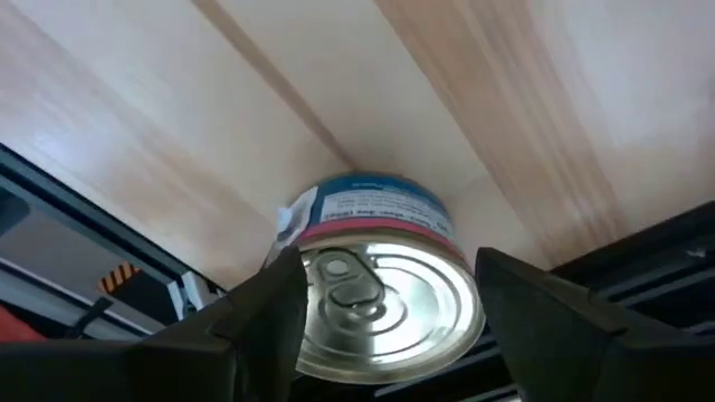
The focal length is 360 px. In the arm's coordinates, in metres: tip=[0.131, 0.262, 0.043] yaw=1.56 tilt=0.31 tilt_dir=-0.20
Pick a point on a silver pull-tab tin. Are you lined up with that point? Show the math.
Silver pull-tab tin: pixel (385, 302)
Where the gripper would land: (397, 260)
Gap right in the image ≈ -0.003 m
Gap up in the image ≈ -0.019 m
Image right, in the arm's axes = (cos(yaw), sin(yaw)) = (cos(1.56), sin(1.56)) = (0.011, 1.000)
Image up, in the arm's axes = (-sin(yaw), cos(yaw)) = (-1.000, 0.011)
Move = gap right × image right + gap up × image up = -0.003 × (0.011, 1.000) + (-0.019) × (-1.000, 0.011) = (0.019, -0.003) m
New position = tip + move = (0.131, 0.262) + (0.019, -0.003) = (0.150, 0.259) m
Distance to move = √(0.019² + (-0.003)²) = 0.019 m
Lined up (within 0.02 m)? 0.019 < 0.02, so yes
